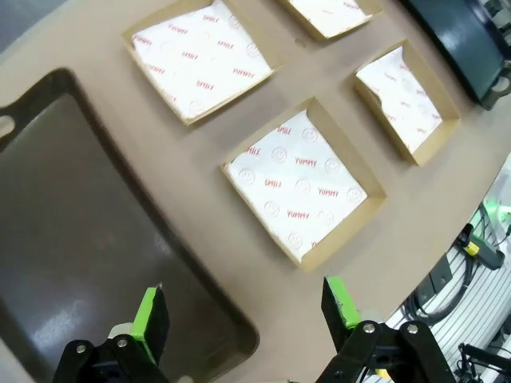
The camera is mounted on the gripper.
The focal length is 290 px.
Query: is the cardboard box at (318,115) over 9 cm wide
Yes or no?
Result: Yes.
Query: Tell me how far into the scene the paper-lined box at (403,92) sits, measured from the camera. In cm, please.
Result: Roughly 35.8 cm.
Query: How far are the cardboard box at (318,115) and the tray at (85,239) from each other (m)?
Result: Roughly 0.289 m.
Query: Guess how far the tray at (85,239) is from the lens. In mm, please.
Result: Roughly 276 mm.
